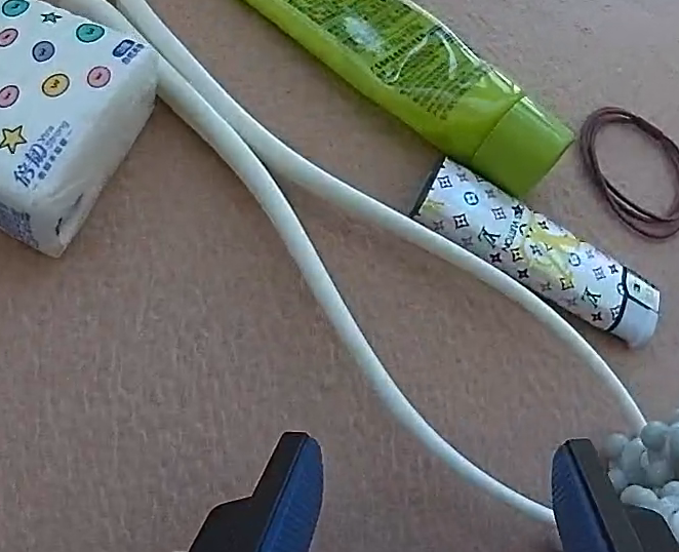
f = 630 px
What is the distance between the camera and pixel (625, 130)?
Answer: Looks like 0.216 meters.
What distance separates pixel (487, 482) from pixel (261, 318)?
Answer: About 0.070 meters.
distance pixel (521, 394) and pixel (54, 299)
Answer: Around 0.123 meters.
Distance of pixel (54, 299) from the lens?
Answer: About 0.144 meters.
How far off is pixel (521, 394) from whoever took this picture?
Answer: That's 0.163 meters.
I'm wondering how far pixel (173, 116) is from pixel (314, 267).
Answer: About 0.060 meters.
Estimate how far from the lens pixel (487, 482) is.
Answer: About 0.149 meters from the camera.
